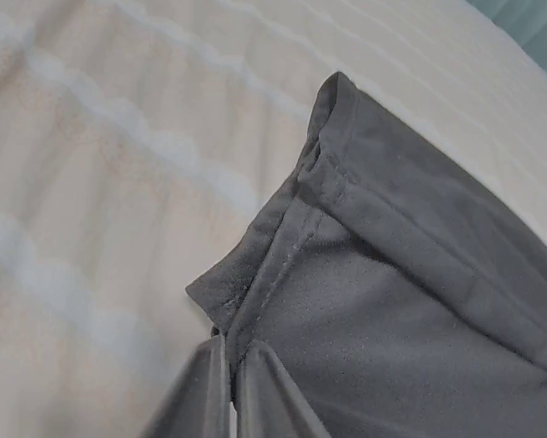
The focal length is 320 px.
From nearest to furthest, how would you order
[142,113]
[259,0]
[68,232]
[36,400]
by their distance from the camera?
[36,400] → [68,232] → [142,113] → [259,0]

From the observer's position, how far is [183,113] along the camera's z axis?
148 millimetres

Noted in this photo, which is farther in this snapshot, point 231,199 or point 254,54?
point 254,54

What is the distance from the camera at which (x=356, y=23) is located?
0.29 m

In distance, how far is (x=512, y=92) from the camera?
1.500ft

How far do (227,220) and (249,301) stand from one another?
39 millimetres

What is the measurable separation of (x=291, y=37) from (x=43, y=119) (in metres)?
0.18

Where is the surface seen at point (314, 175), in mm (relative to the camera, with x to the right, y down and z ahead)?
(17, -18, 134)

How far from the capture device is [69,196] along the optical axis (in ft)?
0.35

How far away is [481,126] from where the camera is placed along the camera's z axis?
0.30 metres

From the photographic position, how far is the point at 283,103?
0.599 feet

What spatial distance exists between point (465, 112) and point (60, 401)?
0.38 meters

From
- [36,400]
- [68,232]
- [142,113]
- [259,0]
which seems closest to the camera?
[36,400]

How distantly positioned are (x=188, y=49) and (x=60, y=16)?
0.08m

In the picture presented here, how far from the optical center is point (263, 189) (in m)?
0.15

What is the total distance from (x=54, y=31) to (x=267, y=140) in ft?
0.43

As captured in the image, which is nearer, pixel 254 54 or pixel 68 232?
pixel 68 232

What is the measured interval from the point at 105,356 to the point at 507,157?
0.38 meters

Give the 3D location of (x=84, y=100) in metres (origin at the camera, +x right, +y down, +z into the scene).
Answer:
(-0.087, -0.054, 0.127)

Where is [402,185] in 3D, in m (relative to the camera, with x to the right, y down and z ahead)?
(0.068, -0.016, 0.164)

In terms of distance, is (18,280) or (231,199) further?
(231,199)

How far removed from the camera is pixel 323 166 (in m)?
0.14

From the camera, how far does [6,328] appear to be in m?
0.08
